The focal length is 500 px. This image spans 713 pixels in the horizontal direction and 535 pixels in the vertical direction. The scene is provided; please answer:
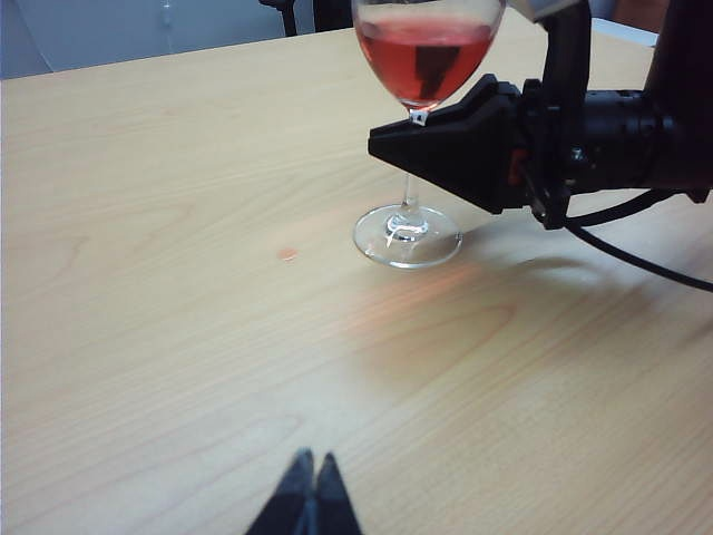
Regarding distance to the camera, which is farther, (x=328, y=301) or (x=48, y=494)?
(x=328, y=301)

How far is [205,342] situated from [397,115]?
339 millimetres

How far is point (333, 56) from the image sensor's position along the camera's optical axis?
26.53 inches

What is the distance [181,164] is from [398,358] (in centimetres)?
27.8

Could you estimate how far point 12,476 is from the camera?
212mm

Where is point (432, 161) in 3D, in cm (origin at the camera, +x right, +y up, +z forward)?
(3.9, 6.2, 29.2)

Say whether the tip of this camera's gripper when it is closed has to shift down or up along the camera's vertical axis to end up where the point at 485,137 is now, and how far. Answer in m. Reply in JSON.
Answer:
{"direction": "up", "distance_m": 0.109}

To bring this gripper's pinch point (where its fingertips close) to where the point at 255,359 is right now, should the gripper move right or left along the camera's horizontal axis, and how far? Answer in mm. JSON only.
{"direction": "left", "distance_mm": 48}

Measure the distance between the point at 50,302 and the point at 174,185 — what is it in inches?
5.55

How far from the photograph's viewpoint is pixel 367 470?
21.6 centimetres

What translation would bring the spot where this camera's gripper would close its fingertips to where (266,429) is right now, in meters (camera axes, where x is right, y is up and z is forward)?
(-0.036, -0.035, 0.136)

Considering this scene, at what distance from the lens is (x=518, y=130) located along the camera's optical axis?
0.272 metres

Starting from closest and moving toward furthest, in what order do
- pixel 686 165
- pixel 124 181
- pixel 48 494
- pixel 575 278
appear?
pixel 48 494
pixel 686 165
pixel 575 278
pixel 124 181

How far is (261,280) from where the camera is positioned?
12.37 inches

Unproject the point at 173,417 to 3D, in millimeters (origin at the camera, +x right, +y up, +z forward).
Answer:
(-90, -69, 236)

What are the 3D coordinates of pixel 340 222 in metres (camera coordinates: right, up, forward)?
(-0.019, 0.034, 0.366)

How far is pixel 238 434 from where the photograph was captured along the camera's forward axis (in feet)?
0.753

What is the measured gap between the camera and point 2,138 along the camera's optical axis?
1.530 feet

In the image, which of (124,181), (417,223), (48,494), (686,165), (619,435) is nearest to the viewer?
(48,494)

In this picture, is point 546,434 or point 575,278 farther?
point 575,278

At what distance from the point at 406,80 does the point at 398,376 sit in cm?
14.8

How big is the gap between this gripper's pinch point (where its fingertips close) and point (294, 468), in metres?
0.132

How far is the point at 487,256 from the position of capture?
336 mm

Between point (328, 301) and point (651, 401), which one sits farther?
point (328, 301)

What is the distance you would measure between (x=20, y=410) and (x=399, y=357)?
183mm

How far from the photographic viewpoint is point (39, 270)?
31.9cm

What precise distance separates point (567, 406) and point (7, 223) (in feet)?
1.252
